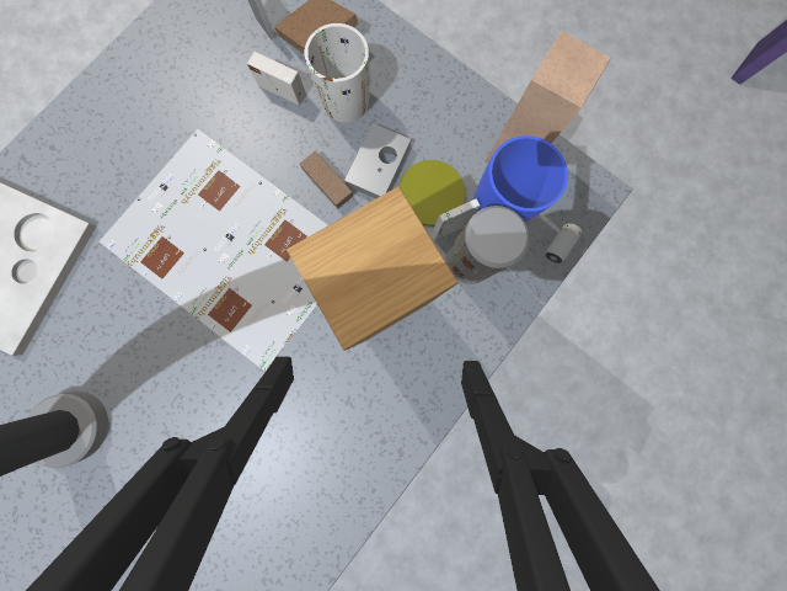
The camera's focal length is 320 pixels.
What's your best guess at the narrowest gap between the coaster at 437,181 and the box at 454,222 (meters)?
0.007
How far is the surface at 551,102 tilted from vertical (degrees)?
0
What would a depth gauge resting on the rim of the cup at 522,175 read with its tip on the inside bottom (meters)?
0.106
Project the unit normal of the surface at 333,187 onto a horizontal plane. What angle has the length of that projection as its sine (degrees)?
1
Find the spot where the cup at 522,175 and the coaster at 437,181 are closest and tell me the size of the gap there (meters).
0.012
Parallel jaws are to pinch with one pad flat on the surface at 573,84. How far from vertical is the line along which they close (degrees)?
0
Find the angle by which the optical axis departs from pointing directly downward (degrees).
6
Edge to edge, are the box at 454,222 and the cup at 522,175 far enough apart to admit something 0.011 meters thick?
no
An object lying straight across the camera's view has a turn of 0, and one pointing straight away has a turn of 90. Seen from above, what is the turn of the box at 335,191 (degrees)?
49
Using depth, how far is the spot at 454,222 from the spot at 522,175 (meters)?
0.110
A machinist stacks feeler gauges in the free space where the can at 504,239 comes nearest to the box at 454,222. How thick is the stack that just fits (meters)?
0.014
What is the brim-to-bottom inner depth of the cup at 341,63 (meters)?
0.081
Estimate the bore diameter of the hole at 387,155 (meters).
0.026
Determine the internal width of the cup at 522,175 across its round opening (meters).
0.079
